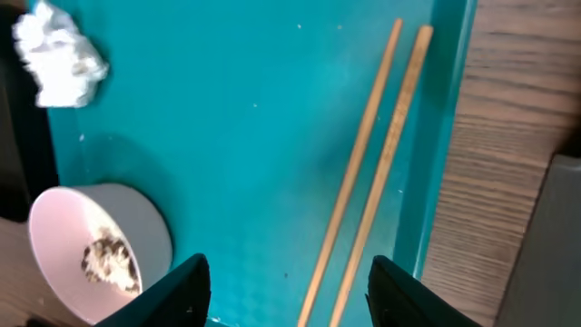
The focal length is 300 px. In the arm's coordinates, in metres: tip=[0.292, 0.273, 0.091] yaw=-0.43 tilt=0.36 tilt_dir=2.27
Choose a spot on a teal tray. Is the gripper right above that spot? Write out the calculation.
Teal tray: pixel (219, 122)
Where the gripper would land: (340, 177)
Gap right in the image ≈ -0.086 m
Gap up in the image ≈ 0.030 m
Image right, in the arm's axes = (cos(yaw), sin(yaw)) = (cos(-0.43), sin(-0.43)) = (0.909, -0.417)
Image up, in the arm's axes = (-sin(yaw), cos(yaw)) = (0.417, 0.909)
Move = gap right × image right + gap up × image up = -0.086 × (0.909, -0.417) + 0.030 × (0.417, 0.909) = (-0.066, 0.063) m
New position = tip + move = (0.292, 0.273) + (-0.066, 0.063) = (0.226, 0.336) m
Length of the move = √((-0.066)² + 0.063²) = 0.091 m
Lined up (within 0.02 m)? 0.091 ≥ 0.02, so no
